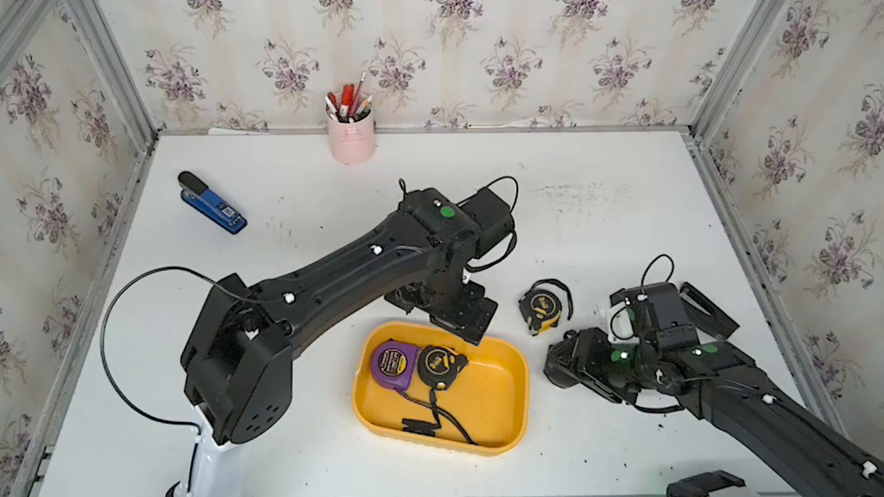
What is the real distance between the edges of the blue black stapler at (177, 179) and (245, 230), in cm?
16.0
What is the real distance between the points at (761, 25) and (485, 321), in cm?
77.8
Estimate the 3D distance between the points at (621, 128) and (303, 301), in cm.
97.7
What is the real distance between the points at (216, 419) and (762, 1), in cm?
109.2
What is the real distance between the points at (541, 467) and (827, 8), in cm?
84.2
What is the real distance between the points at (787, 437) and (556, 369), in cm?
34.5
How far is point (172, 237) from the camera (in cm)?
106.9
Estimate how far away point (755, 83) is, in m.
1.112
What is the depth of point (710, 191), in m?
1.159
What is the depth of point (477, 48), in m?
1.126
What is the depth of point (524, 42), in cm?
112.6
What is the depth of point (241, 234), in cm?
106.7
